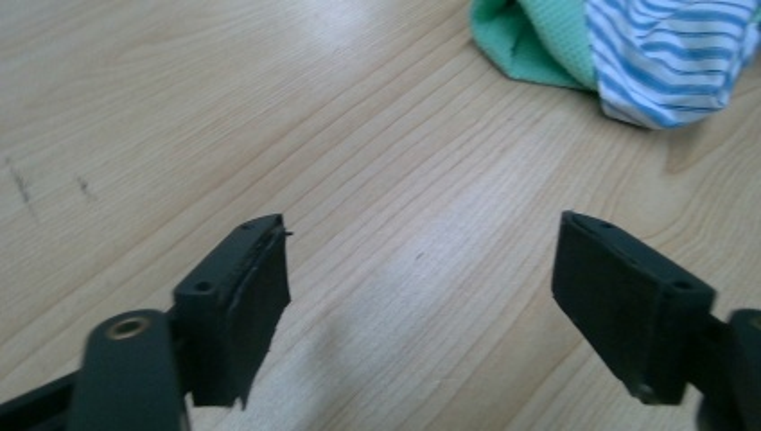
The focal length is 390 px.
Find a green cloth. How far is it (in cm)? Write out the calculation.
Position in the image: (530, 31)
Edge pixels: (480, 45), (589, 45)
Span in the image = 589 - 480 = 109 px
True span: about 4.8 cm
Distance from the camera = focal length * true span / span in the image = 390 * 4.8 / 109 = 17.2 cm
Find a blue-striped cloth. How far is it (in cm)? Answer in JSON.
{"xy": [675, 47], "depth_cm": 16.6}
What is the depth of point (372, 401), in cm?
12.7
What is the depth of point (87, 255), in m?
0.153
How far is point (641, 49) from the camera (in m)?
0.175
